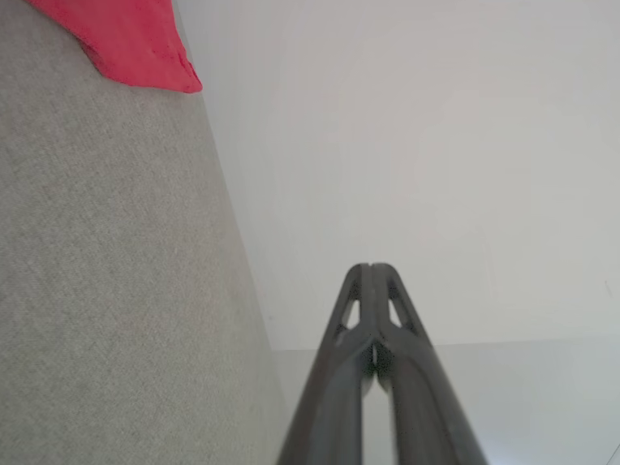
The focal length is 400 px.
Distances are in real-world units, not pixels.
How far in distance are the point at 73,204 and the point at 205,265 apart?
160 millimetres

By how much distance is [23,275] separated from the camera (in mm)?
191

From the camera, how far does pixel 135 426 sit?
0.872ft

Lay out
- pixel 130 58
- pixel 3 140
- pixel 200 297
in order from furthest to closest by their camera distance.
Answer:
pixel 200 297 → pixel 130 58 → pixel 3 140

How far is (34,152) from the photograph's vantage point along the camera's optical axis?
19.8 centimetres

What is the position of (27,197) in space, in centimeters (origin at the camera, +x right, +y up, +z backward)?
(-12.3, 1.6, -19.4)

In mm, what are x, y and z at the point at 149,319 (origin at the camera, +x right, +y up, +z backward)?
(-103, -56, -282)

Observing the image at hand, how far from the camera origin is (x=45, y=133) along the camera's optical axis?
20.4 cm

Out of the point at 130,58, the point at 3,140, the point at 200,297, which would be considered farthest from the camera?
the point at 200,297

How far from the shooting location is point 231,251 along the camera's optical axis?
0.439 metres

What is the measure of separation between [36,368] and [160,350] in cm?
10.0

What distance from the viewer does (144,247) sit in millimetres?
279

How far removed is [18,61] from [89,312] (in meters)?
0.124

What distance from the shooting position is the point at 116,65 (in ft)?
0.796

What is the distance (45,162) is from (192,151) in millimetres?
157

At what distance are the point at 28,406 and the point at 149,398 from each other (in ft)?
0.309

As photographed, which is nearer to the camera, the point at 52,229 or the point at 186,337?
the point at 52,229

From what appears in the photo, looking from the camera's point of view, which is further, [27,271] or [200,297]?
[200,297]

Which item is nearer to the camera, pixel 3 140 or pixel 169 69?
pixel 3 140

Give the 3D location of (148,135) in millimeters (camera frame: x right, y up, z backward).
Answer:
(-108, 66, -288)

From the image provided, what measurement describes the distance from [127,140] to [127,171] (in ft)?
0.064

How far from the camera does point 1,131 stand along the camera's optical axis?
18.1 cm

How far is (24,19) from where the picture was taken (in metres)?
0.191
